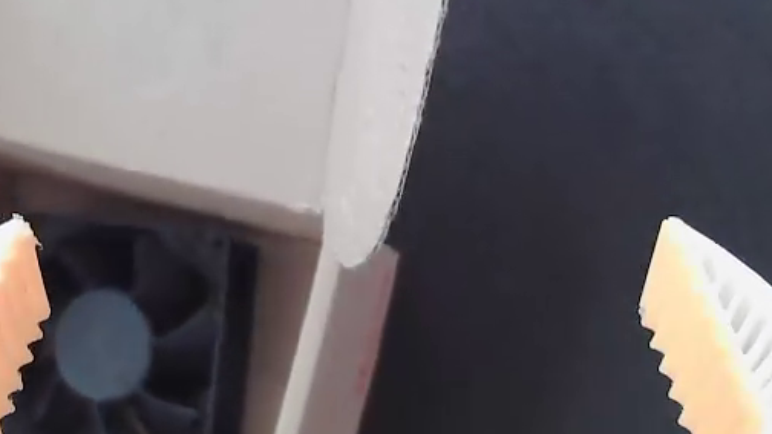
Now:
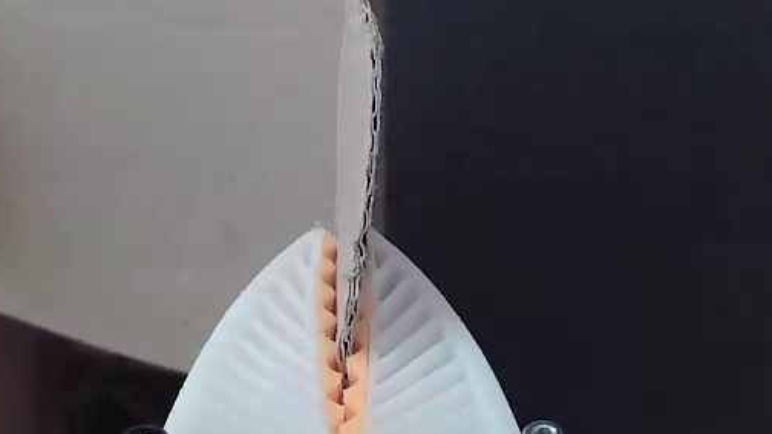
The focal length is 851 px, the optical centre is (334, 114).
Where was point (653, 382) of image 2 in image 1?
[555, 283]
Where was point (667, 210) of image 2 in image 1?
[573, 132]
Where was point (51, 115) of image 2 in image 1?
out of view
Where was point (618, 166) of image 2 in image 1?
[531, 90]
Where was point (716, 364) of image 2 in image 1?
[614, 271]
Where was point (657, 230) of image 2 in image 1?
[564, 148]
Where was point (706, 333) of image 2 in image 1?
[606, 242]
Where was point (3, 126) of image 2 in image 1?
out of view
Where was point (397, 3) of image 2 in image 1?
out of view
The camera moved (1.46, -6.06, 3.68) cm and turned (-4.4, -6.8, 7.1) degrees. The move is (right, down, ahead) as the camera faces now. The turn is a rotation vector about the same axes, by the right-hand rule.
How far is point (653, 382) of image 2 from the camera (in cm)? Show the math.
In image 1: (555, 283)
Lens distortion: too large to triangulate
Depth ≈ 24.3 cm
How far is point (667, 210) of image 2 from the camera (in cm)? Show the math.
In image 1: (573, 132)
Lens distortion: too large to triangulate
Depth ≈ 25.3 cm
